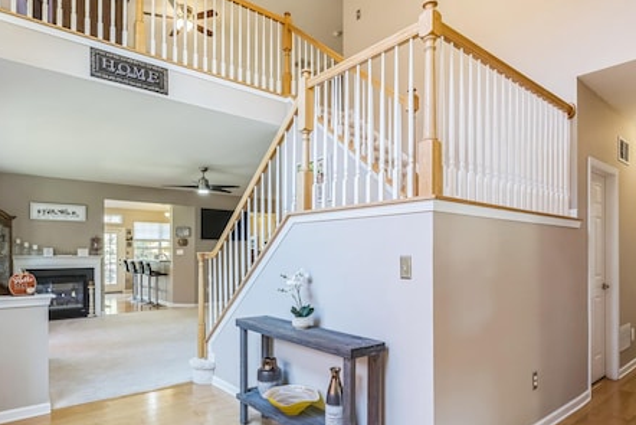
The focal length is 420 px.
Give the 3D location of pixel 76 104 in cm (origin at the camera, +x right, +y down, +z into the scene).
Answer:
(-229, -101, 404)

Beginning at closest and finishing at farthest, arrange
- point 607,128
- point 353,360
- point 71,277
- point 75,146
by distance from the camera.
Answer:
point 353,360 < point 607,128 < point 75,146 < point 71,277

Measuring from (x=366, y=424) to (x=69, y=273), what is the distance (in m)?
7.11

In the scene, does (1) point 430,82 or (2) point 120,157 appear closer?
(1) point 430,82

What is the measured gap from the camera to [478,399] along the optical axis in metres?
2.26

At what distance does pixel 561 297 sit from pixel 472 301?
1.32 m

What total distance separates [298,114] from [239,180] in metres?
5.18

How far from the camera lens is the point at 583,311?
339cm

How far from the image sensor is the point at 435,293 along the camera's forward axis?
2.03m

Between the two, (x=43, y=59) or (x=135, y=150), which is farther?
(x=135, y=150)

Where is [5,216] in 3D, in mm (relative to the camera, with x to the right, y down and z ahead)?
(-5137, 94, 6804)

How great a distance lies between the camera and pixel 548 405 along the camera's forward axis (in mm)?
2875

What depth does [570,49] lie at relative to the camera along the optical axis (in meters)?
3.61

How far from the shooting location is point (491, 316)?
2403 mm

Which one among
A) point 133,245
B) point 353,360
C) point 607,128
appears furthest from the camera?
point 133,245

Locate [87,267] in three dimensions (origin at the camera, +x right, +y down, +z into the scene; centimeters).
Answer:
(-434, 105, 771)

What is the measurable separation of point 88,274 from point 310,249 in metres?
6.52

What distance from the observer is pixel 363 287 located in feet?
7.87

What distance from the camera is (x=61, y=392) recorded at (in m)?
3.51

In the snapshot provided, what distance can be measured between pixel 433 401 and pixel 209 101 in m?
3.54

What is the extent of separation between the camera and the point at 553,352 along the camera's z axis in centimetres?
296

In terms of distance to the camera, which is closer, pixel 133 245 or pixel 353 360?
pixel 353 360

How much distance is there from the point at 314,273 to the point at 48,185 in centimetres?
686
